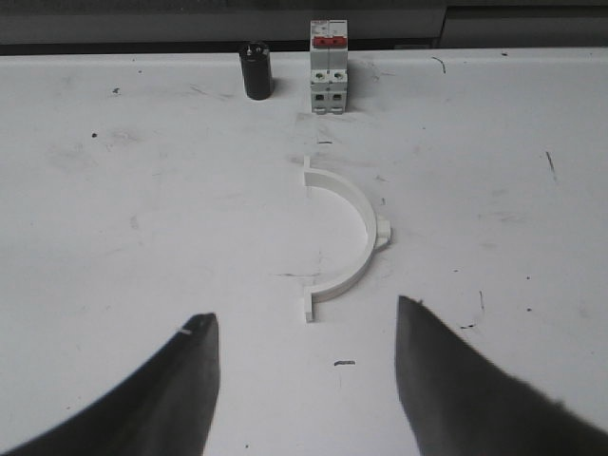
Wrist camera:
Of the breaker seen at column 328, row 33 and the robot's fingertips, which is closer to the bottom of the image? the robot's fingertips
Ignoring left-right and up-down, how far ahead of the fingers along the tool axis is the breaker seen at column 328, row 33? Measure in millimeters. approx. 377 millimeters
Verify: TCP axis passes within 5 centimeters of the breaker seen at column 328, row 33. nope
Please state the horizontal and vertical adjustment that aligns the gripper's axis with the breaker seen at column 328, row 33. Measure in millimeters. right 20 millimeters, then up 77 millimeters
